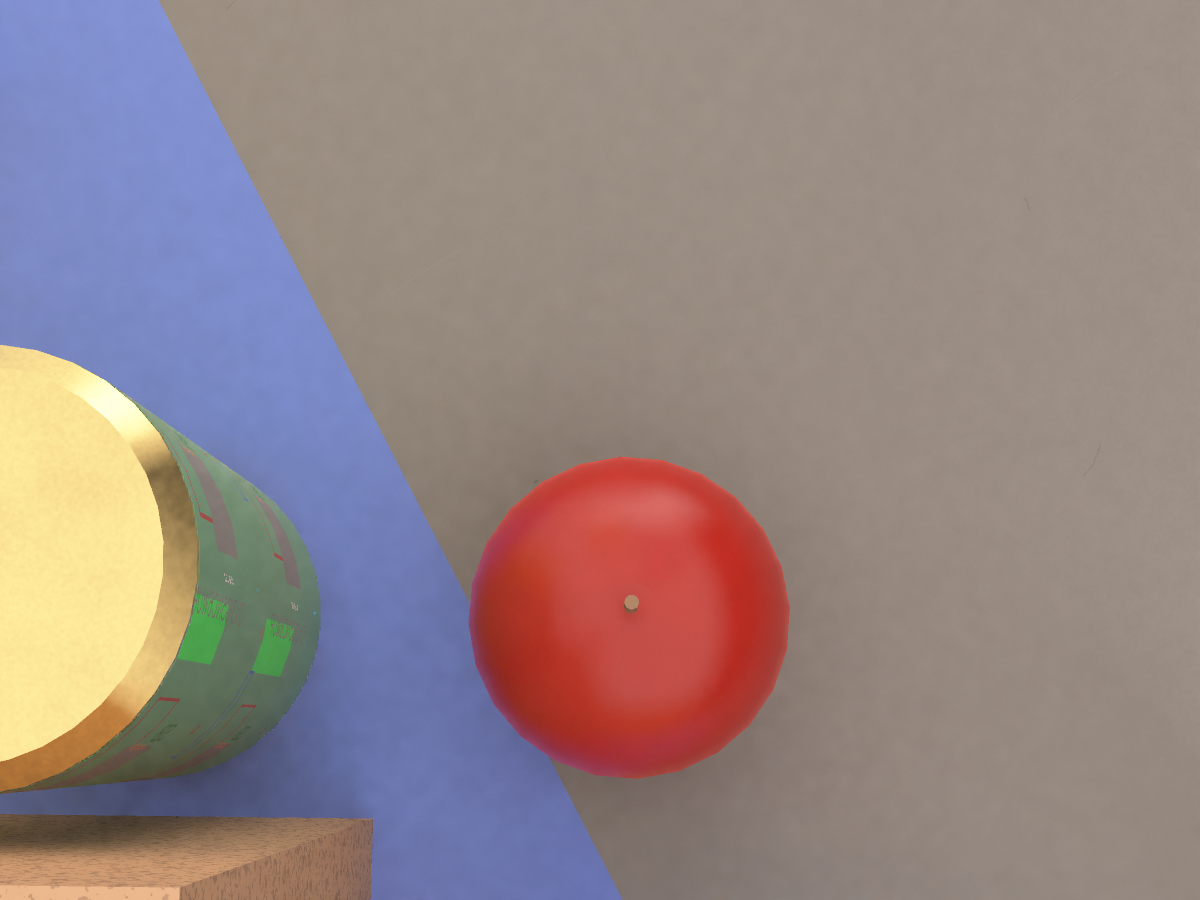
> Pick the nearer of the spot at x=0, y=661 and the spot at x=525, y=303.
spot at x=0, y=661
> Given the spot at x=222, y=506 and the spot at x=12, y=819, return the one closer to the camera.
spot at x=222, y=506
> How far away does the can at x=134, y=590 sit from the point where this was shot? Use inches. Leave out the unit.
10.1
> Along the viewing direction, how far away is the spot at x=5, y=583? Use inches. Leave out the unit.
10.1
> Depth check: which is nearer the camera, the spot at x=132, y=683 or the spot at x=869, y=344?
spot at x=132, y=683
